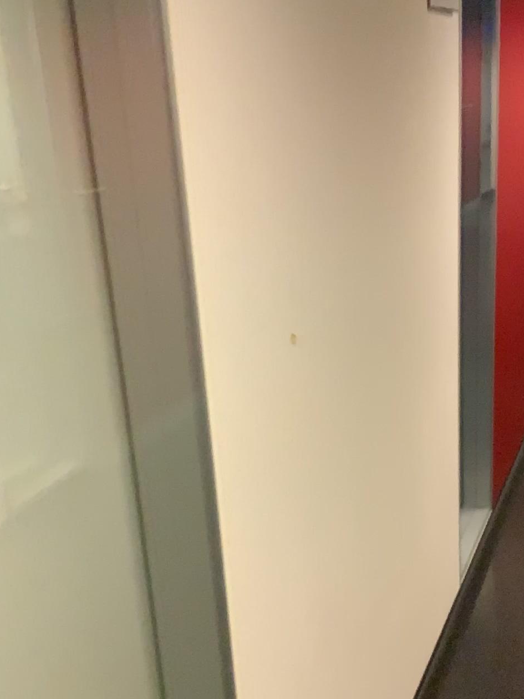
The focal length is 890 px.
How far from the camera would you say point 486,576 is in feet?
8.28

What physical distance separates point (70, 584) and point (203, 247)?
15.3 inches

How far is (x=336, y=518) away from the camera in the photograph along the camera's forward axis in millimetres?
1424

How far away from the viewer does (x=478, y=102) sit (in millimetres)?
2191

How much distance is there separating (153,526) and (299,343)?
0.33 metres

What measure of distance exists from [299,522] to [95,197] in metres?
0.56

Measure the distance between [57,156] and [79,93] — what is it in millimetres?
77

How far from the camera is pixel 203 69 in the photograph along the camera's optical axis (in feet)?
3.09

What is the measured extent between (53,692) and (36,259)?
0.45m

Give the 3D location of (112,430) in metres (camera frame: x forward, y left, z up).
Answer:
(1.00, 0.17, -0.09)

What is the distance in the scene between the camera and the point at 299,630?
1.29 m

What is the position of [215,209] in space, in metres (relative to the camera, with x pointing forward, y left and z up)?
(0.98, 0.05, 0.15)

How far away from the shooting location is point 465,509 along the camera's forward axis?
7.81ft

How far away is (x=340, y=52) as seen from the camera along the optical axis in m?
1.33

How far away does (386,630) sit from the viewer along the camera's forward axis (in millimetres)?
1716

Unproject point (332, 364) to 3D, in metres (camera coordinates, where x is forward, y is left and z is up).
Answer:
(1.38, -0.11, -0.02)

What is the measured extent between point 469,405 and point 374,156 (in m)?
1.05

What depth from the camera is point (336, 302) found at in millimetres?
1381
